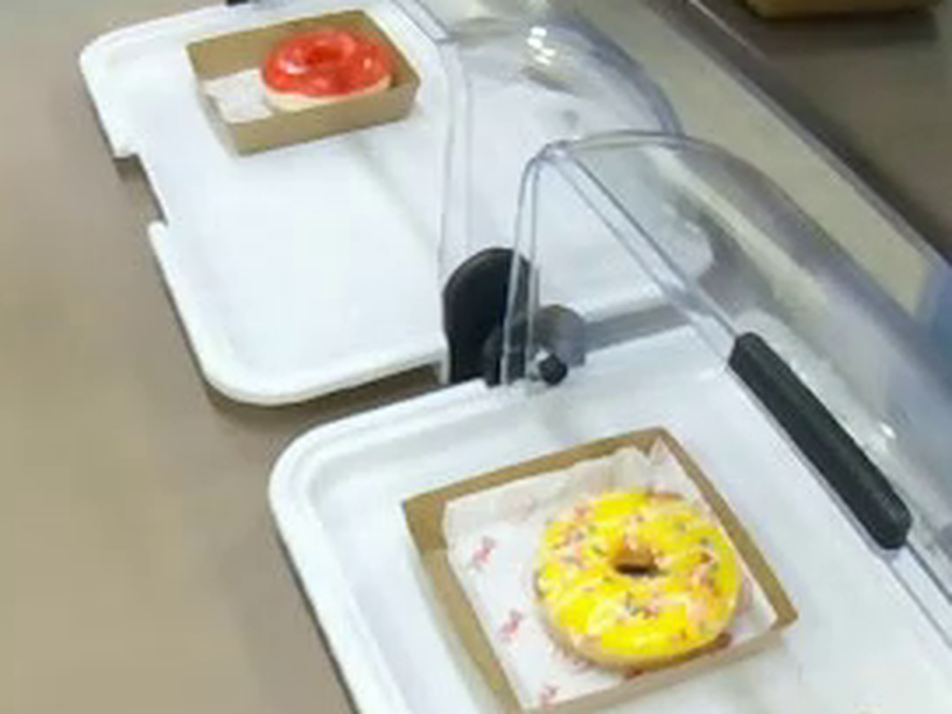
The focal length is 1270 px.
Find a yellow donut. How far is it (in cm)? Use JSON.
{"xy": [635, 572], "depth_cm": 58.5}
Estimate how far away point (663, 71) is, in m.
2.578
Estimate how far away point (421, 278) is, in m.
0.740
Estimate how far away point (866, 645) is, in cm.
55.5
